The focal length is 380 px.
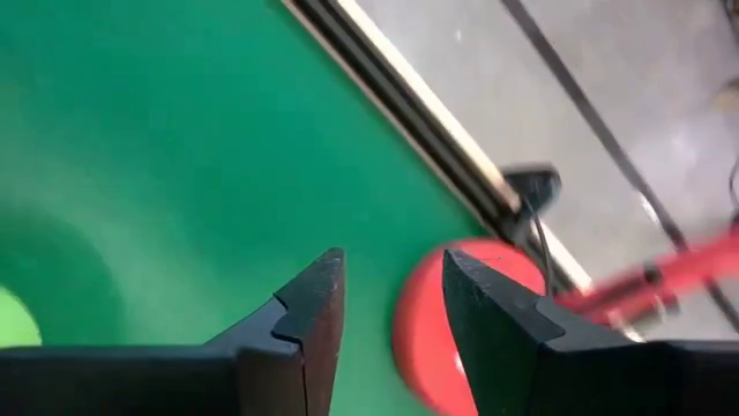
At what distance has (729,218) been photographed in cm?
173.2

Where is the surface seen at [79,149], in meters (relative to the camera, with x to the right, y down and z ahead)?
(-0.184, -0.036, 0.238)

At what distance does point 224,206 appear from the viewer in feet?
0.87

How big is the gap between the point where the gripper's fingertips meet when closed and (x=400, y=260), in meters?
0.20

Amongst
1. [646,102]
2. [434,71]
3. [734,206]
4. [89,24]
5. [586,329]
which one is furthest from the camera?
[734,206]

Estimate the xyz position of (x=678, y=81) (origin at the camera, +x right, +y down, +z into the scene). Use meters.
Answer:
(1.387, -0.553, 1.652)

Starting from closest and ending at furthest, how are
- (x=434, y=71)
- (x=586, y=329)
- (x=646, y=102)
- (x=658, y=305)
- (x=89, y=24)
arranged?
(x=586, y=329) → (x=658, y=305) → (x=89, y=24) → (x=434, y=71) → (x=646, y=102)

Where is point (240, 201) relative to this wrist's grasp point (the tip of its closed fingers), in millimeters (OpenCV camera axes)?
(-101, -21, 160)

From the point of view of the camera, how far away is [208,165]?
263 mm

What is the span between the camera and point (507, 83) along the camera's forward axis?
4.443 ft

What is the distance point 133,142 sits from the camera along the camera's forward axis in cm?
24.8

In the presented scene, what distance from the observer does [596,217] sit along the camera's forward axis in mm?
1462

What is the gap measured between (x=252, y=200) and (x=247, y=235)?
25 mm

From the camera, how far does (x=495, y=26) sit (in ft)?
4.43

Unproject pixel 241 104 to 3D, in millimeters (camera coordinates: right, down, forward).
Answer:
(-91, -73, 272)

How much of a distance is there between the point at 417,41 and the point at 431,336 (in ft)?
3.79

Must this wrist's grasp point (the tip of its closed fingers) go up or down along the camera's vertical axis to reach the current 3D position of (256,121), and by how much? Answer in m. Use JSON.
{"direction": "up", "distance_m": 0.080}

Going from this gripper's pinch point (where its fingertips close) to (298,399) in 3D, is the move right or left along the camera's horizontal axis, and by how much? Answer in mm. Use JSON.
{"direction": "left", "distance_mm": 21}

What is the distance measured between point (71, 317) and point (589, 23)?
1853 mm

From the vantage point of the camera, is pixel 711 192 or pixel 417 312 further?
pixel 711 192

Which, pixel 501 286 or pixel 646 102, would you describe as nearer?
pixel 501 286

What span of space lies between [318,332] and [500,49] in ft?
4.90

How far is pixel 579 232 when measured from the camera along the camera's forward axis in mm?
1431

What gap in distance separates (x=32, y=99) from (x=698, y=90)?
229.9 centimetres

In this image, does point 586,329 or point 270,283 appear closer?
point 586,329

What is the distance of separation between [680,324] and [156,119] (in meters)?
2.08

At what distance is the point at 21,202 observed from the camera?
0.743 feet
